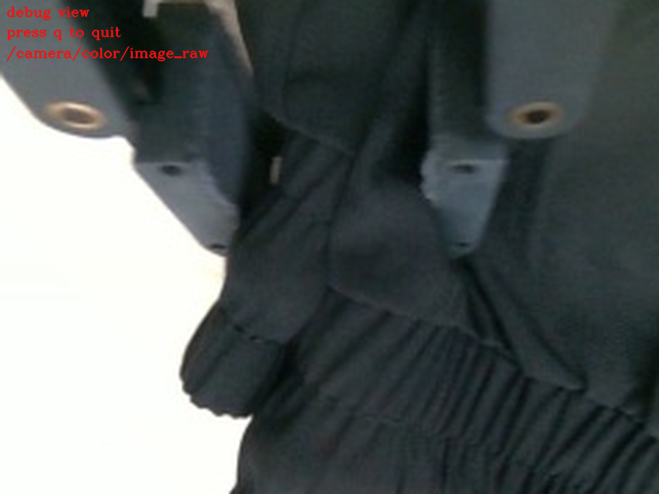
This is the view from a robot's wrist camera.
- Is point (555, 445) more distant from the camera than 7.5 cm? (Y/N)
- Y
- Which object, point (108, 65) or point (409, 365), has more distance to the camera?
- point (409, 365)
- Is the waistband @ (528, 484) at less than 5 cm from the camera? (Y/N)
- N
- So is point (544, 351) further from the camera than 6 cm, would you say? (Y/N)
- Y
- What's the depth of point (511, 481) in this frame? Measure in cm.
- about 11.8 cm
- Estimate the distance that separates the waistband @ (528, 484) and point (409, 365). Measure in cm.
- about 4.2 cm
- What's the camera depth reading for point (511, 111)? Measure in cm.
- about 6.8 cm
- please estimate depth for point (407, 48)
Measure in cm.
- about 8.1 cm
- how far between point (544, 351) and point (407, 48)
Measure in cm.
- about 6.9 cm
